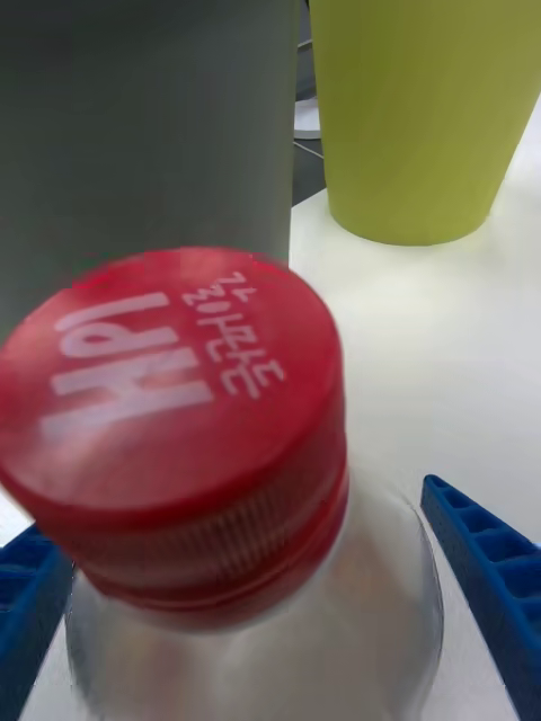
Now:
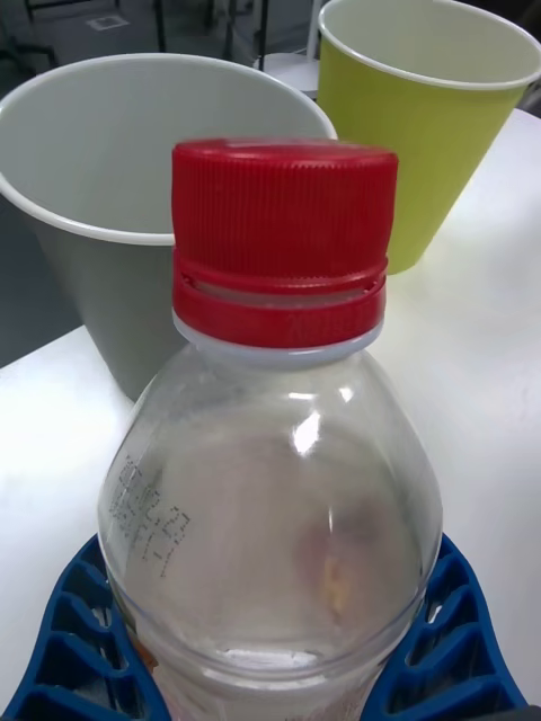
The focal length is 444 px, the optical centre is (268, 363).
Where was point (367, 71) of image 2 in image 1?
out of view
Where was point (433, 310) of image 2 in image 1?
[522, 274]
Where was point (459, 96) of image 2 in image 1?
out of view
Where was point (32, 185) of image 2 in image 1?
out of view
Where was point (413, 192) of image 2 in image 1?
[465, 96]
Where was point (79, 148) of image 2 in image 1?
out of view
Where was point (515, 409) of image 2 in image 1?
out of view
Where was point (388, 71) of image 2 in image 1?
out of view
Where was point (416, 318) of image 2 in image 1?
[499, 287]
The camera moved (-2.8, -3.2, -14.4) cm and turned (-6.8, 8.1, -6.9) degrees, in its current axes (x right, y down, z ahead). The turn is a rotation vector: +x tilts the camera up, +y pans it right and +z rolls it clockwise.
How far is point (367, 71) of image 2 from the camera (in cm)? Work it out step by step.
Same point in image 1: out of view, so can't triangulate
Estimated depth ≈ 35.6 cm
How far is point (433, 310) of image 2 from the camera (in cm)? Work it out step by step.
Same point in image 1: (522, 274)
Lens distortion: small
Without the rotation = (522, 274) rotated by (6.8, -8.1, 6.9) degrees = (461, 252)
Disparity in y = 252 − 310 = -58 px
Pixels from centre = 252 − 363 = -111 px
Depth = (focal length × move down − pixels from centre × move ahead) / disparity = (444 × (-3.2) − (-111) × (-14.4)) / (-58) = (-1420.8 − 1598.4) / (-58) = -3019.2 / (-58) = 52.1 cm
